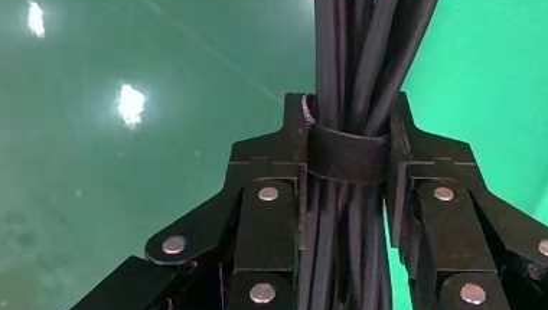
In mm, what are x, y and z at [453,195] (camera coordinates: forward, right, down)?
(120, 35, 8)

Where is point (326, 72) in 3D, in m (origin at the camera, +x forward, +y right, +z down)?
(0.148, 0.013, -0.020)

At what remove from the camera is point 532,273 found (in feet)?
0.35

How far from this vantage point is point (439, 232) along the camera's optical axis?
0.11 metres

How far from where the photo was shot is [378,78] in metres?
0.15

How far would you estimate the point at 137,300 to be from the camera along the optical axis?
0.10 meters

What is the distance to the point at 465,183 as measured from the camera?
127mm

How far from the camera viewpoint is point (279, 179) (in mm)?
131

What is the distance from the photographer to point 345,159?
0.15m

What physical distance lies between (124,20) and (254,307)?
1.774ft

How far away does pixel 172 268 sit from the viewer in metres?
0.11

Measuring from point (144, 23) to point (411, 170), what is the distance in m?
0.48

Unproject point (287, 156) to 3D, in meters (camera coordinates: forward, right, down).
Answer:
(0.140, 0.003, 0.000)

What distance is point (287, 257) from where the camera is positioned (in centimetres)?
10.4
